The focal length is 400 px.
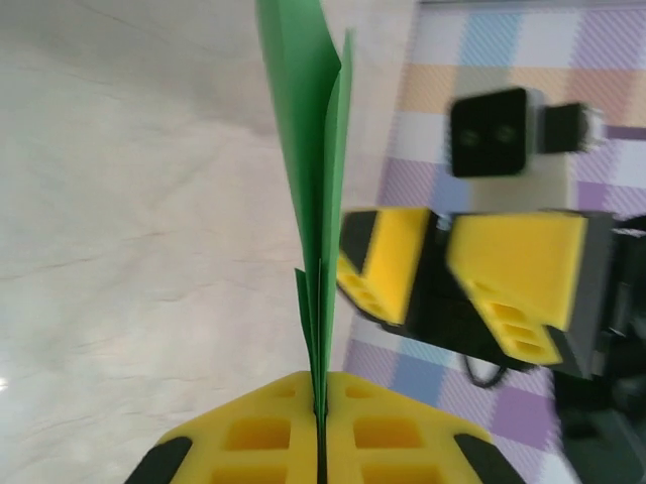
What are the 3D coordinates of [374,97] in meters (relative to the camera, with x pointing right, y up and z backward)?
(0.082, 0.208, -0.562)

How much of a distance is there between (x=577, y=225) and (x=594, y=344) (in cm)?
4.5

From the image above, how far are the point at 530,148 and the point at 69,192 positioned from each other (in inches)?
8.50

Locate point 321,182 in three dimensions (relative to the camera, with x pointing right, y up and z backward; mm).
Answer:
(1, 13, -83)

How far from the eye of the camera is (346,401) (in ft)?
0.241

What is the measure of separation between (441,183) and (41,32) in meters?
0.620

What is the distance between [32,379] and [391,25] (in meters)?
0.585

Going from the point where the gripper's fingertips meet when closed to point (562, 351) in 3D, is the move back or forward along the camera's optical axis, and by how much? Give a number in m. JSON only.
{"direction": "forward", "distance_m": 0.025}

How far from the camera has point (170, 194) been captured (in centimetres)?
24.8

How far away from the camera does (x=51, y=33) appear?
0.168 m

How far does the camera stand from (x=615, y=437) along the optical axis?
210 millimetres

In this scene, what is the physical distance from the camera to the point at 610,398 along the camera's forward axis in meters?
0.214

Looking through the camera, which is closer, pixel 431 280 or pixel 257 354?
pixel 431 280

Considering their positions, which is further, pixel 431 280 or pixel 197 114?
pixel 197 114

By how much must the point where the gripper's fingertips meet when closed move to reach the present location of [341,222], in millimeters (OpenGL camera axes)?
(8, 43, -57)

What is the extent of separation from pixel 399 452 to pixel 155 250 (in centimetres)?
22.2

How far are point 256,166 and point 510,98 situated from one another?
204 mm

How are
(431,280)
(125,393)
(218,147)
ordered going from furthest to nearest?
(218,147), (125,393), (431,280)

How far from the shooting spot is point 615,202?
58.6 cm

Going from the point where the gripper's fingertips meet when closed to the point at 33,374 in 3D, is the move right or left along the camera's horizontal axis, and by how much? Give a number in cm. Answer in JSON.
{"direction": "left", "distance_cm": 13.9}

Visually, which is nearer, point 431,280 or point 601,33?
point 431,280

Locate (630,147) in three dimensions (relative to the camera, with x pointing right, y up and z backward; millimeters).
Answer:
(464, 142, -581)

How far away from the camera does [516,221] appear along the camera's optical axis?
0.365 feet

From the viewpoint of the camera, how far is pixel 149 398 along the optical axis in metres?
0.267

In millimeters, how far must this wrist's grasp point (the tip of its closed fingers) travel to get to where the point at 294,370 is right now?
421

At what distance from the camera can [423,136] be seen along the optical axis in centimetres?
70.0

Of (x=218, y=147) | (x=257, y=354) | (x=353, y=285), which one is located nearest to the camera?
(x=353, y=285)
